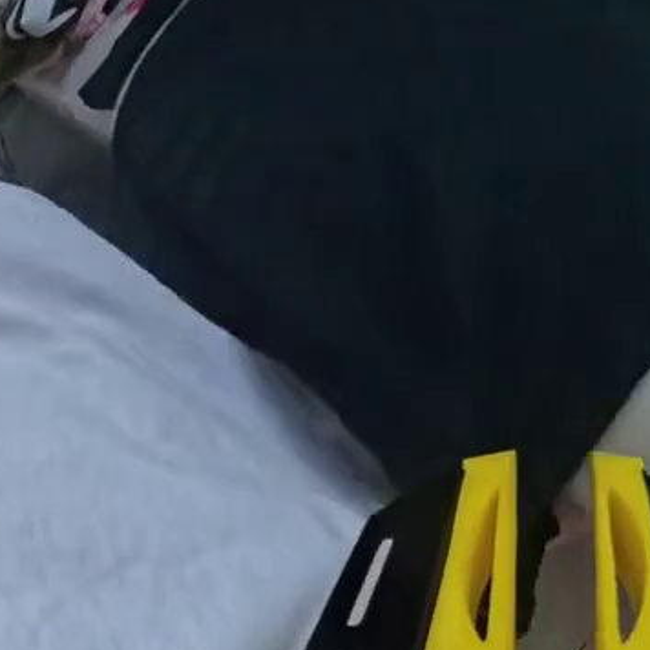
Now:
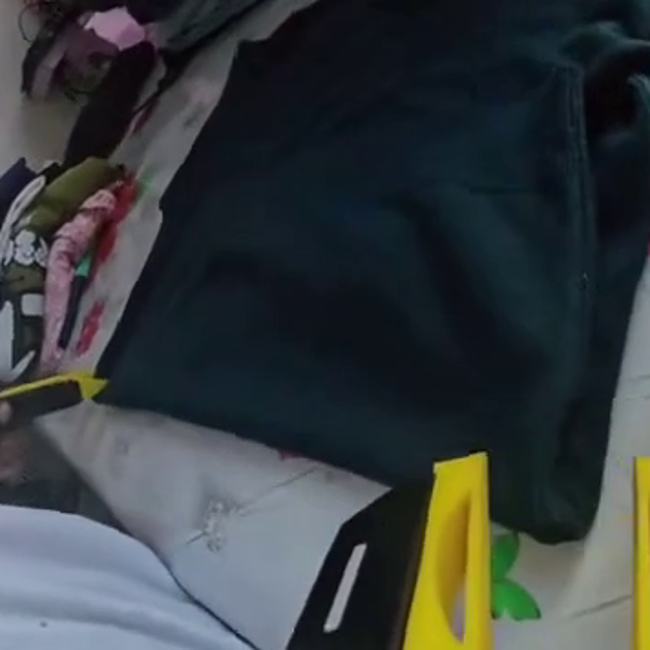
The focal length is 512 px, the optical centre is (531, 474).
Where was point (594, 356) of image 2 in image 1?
out of view
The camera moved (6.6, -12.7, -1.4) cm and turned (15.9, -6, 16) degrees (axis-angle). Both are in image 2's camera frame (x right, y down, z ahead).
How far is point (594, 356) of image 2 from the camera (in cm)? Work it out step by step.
In image 1: out of view, so can't triangulate
Depth by eye ≈ 23.6 cm
